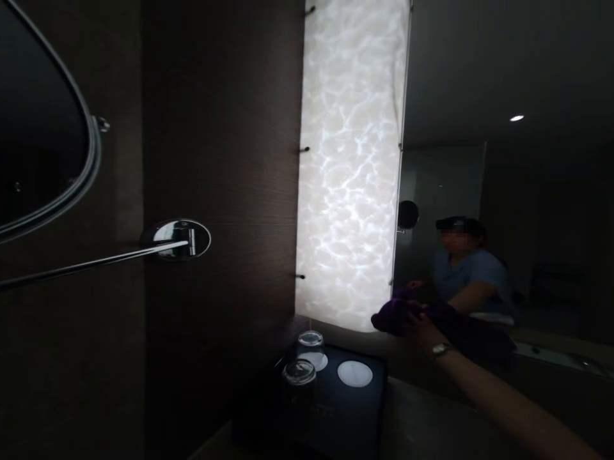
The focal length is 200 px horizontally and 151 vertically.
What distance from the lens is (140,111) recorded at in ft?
0.972

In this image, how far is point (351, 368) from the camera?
0.513 meters

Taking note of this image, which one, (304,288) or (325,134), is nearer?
(325,134)

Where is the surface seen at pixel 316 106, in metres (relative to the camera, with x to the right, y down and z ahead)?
(0.028, -0.444, 0.543)

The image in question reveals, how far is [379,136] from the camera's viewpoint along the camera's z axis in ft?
1.521

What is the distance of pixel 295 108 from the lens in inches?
21.90

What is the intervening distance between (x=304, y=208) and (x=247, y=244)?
0.714ft

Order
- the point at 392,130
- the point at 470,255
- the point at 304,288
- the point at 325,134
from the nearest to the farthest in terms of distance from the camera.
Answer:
the point at 392,130 → the point at 325,134 → the point at 304,288 → the point at 470,255

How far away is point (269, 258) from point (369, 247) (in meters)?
0.246

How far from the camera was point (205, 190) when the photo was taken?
0.387 m

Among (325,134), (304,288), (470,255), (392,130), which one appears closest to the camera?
(392,130)

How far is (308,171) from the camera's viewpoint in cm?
56.4

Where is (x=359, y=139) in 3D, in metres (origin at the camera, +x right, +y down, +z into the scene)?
(0.128, -0.294, 0.481)

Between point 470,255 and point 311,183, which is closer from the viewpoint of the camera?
point 311,183

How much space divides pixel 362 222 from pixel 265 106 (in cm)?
41.0

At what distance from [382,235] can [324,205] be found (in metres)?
0.187

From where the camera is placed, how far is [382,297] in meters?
0.506

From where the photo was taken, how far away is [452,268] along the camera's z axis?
95.0 cm

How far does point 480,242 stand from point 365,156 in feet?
2.731

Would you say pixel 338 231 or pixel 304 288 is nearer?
pixel 338 231

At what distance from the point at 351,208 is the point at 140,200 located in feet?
1.281

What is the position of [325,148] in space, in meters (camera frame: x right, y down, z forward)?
(0.052, -0.290, 0.532)

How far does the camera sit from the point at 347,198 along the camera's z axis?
50.9 cm
